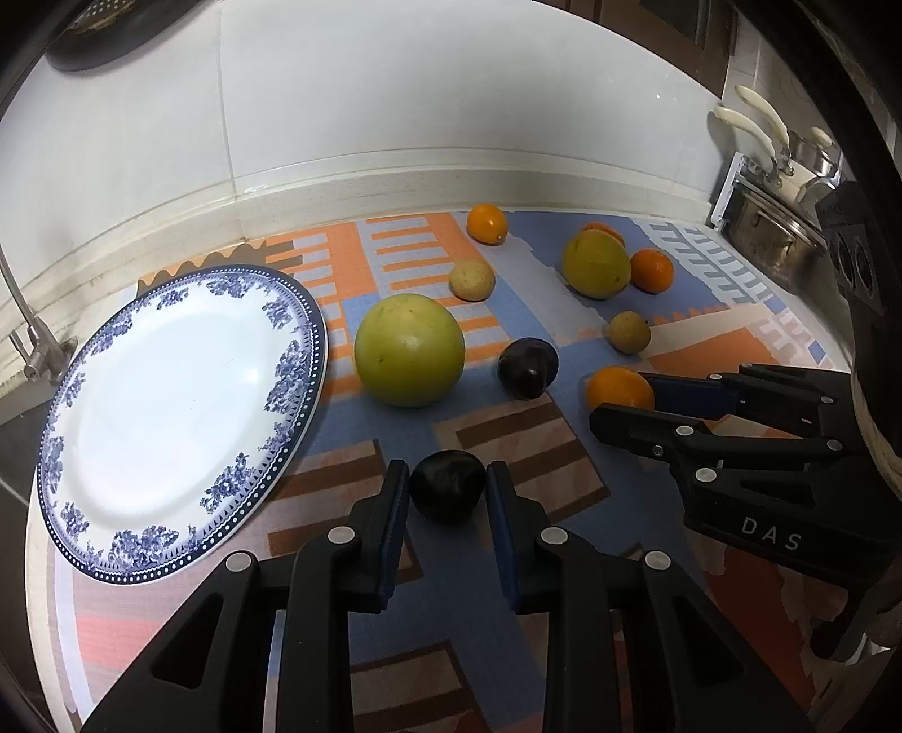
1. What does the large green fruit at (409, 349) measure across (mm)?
About 48mm across.
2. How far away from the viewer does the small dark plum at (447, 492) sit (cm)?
That's 11.5cm.
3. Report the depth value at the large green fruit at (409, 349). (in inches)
Somewhere near 5.3in.
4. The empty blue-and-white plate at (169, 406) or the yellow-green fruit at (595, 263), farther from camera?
That would be the yellow-green fruit.
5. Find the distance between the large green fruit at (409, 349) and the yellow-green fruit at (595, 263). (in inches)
Around 5.7in, point to point.
